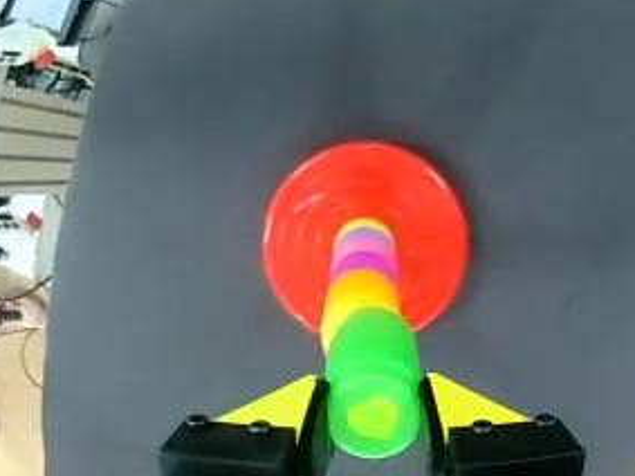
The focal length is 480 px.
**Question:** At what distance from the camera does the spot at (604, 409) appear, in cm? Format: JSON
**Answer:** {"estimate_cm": 40.3}

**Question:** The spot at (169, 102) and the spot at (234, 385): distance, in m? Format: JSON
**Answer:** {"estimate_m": 0.269}

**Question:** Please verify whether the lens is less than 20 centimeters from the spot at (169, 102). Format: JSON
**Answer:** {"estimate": false}

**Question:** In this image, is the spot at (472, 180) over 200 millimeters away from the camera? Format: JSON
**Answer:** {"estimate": true}

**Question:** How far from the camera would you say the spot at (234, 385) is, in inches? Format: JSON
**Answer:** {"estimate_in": 17.2}

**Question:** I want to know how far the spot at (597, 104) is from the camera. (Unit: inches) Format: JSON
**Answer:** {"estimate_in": 14.4}

